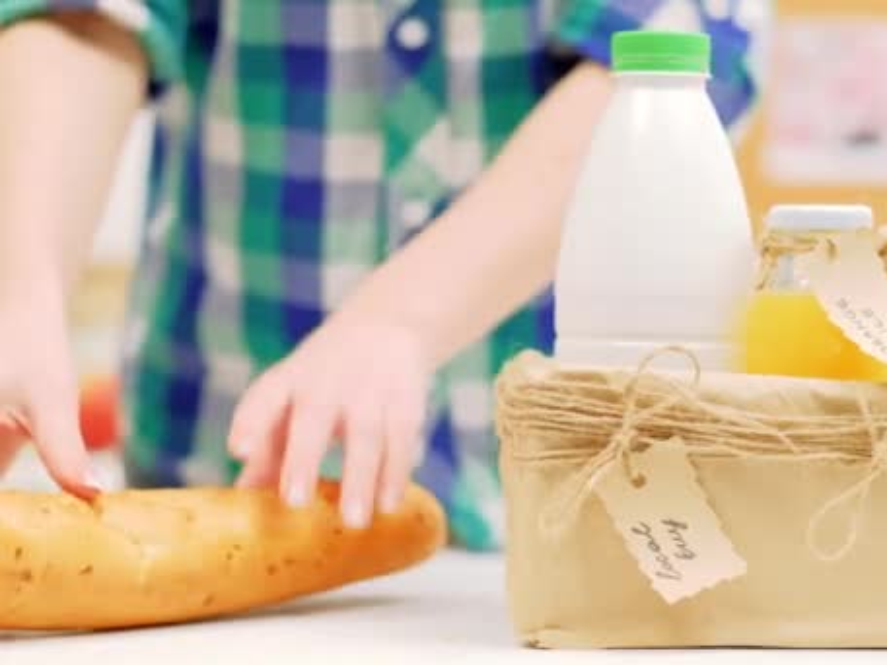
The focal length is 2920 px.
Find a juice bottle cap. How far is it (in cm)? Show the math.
Location: (819, 218)
Edge pixels: (765, 218), (874, 218)
Size in pixels = 874 − 765 = 109 px
Actual size ≈ 4.6 cm
Distance = focal length × actual size ÷ size in pixels = 2920 × 4.6 ÷ 109 = 123.2 cm
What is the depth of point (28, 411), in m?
1.38
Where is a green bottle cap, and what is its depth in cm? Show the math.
Location: (660, 51)
Edge pixels: (613, 51), (709, 53)
Size in pixels = √((709 − 613)² + (53 − 51)²) = 96 px
Actual size ≈ 4.1 cm
Distance = focal length × actual size ÷ size in pixels = 2920 × 4.1 ÷ 96 = 124.7 cm
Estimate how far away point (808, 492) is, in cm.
119.1
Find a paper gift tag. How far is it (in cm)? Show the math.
Location: (670, 524)
Edge pixels: (633, 454), (709, 588)
Size in pixels = √((709 − 633)² + (588 − 454)²) = 154 px
Actual size ≈ 6.3 cm
Distance = focal length × actual size ÷ size in pixels = 2920 × 6.3 ÷ 154 = 119.5 cm
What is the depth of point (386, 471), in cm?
135.1
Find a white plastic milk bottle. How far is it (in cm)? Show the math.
Location: (656, 218)
Edge pixels: (637, 362), (668, 35)
Size in pixels = √((668 − 637)² + (362 − 35)²) = 328 px
Actual size ≈ 13.9 cm
Distance = focal length × actual size ÷ size in pixels = 2920 × 13.9 ÷ 328 = 123.7 cm
